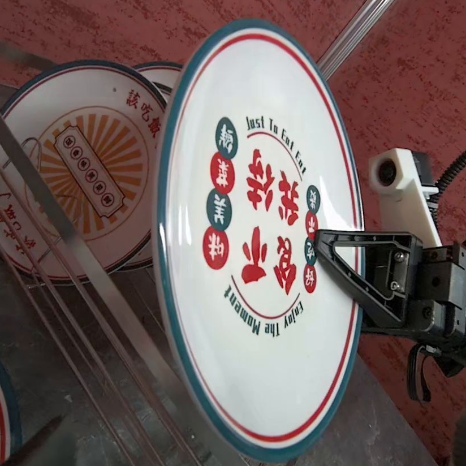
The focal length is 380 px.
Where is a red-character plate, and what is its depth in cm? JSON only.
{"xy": [255, 182], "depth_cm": 19.9}
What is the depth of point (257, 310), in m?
0.19
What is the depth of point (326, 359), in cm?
23.1
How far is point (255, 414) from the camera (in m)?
0.17
